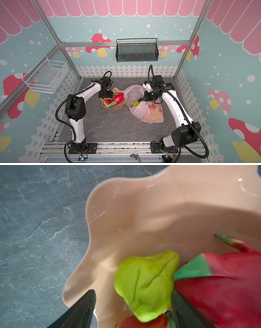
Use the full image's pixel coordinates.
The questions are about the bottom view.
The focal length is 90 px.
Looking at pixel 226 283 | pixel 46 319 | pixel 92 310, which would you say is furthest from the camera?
pixel 46 319

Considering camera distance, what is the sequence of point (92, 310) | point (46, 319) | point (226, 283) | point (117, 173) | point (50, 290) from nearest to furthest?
point (226, 283) < point (92, 310) < point (117, 173) < point (50, 290) < point (46, 319)

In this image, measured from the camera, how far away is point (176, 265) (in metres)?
0.109

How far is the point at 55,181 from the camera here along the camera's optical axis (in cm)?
12.6

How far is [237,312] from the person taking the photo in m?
0.062

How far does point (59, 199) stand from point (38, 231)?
63 mm

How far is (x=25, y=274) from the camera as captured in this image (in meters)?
0.167

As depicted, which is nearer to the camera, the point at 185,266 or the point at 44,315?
the point at 185,266

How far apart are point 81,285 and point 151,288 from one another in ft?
0.242

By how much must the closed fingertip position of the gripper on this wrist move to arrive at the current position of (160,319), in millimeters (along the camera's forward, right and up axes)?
(0, 30, -23)

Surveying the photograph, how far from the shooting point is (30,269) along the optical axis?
0.164 m

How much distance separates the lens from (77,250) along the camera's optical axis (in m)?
0.152

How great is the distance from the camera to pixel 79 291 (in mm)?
97

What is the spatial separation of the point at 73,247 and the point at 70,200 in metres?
0.068

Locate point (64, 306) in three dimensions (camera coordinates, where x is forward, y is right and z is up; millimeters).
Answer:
(185, -139, -120)

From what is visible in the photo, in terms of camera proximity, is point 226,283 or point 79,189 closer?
point 226,283

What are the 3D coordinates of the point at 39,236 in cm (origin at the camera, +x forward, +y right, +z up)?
(14.7, -14.9, 1.0)

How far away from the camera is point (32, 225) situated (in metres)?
0.143

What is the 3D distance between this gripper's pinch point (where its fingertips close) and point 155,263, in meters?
0.041

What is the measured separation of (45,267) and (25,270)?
39mm

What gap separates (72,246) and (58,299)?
114 millimetres

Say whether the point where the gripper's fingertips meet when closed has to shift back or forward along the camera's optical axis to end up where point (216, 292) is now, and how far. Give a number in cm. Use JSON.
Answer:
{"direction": "back", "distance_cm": 2.3}

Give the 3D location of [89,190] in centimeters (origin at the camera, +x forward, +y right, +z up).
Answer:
(12.8, -6.1, 6.9)

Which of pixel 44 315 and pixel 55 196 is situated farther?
pixel 44 315

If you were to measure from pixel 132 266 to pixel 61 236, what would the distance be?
0.128m

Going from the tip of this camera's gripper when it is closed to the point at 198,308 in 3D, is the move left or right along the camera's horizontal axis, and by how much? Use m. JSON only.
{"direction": "right", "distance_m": 0.056}

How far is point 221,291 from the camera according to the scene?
0.070m
